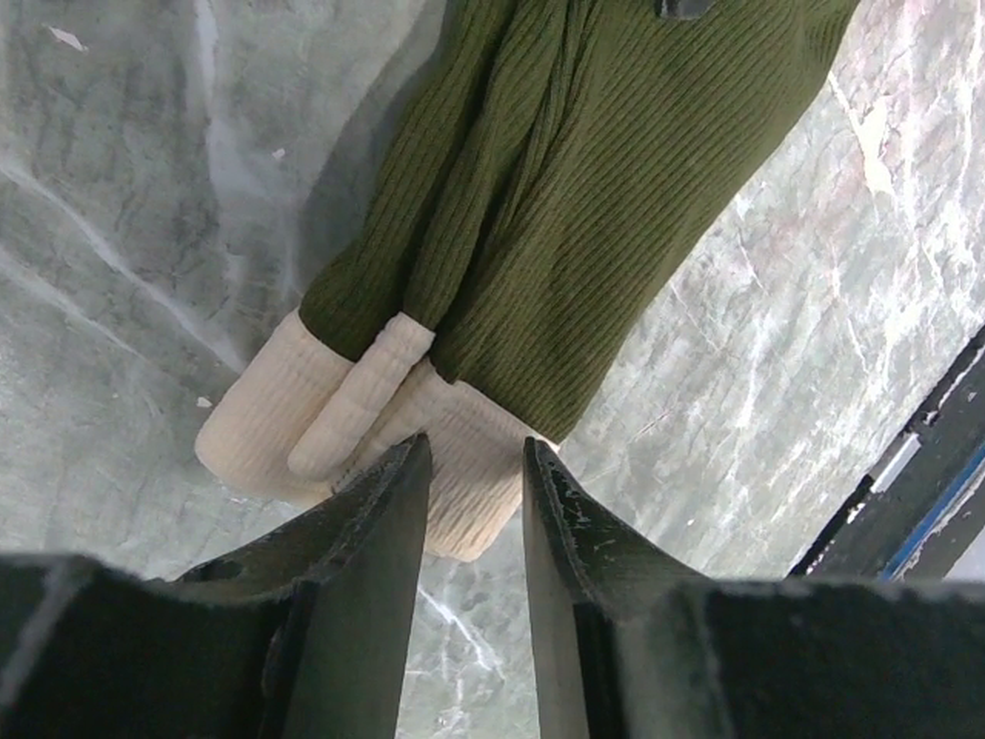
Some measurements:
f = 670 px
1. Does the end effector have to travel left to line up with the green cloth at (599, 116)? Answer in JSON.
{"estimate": false}
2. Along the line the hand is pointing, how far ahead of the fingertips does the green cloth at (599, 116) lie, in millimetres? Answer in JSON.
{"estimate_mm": 48}
